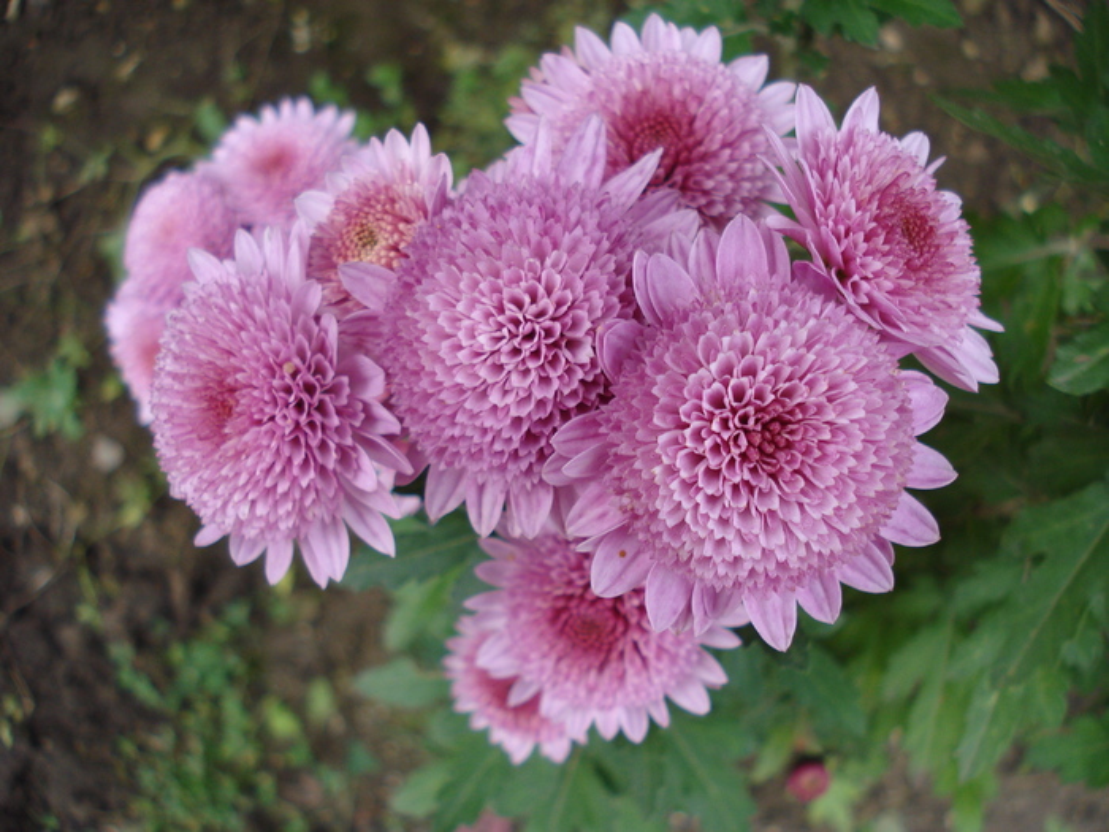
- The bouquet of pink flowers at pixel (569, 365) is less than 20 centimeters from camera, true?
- yep
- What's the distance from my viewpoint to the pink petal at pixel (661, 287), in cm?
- 14.2 centimeters
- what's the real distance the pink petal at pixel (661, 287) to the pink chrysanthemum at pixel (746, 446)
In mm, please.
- 27 millimeters
